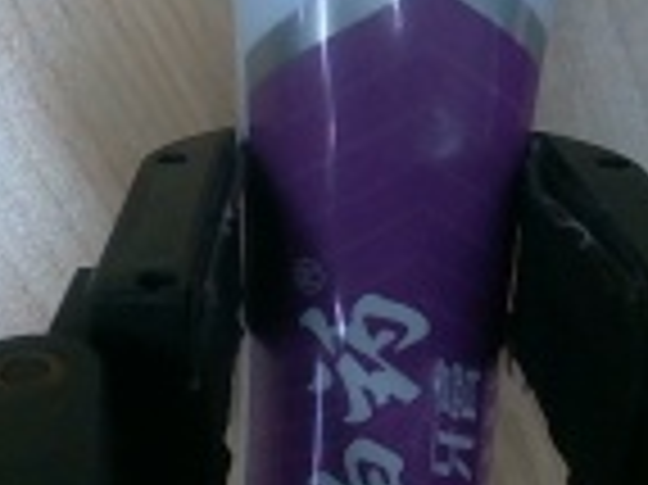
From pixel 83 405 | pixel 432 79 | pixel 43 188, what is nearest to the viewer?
pixel 83 405

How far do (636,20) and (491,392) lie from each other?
0.052 metres

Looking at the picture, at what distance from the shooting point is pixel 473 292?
9.5 cm

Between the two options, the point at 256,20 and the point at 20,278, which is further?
the point at 20,278

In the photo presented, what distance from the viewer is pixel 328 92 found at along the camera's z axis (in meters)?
0.093

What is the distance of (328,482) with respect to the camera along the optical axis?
0.101 m

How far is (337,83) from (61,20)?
0.036 m

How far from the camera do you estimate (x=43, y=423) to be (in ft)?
0.212

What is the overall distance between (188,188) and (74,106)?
3.4 cm

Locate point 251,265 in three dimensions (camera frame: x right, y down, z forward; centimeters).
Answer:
(-0.7, 0.2, 8.9)

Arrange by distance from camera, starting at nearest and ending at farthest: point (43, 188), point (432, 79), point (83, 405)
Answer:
point (83, 405) < point (432, 79) < point (43, 188)

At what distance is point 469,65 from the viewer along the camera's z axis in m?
0.094

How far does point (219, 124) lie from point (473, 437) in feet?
0.148

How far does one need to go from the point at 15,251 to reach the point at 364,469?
4.8 cm

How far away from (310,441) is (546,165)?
36mm

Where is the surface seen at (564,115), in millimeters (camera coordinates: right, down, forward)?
(29, -16, 122)

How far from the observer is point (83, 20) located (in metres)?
0.108

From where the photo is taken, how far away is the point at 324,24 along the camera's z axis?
0.300ft

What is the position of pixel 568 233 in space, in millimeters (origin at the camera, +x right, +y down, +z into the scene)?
(20, -1, 82)

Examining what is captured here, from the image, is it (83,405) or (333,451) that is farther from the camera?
(333,451)

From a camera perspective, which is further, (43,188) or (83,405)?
(43,188)

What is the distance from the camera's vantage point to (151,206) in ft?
0.266

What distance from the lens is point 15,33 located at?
107 millimetres
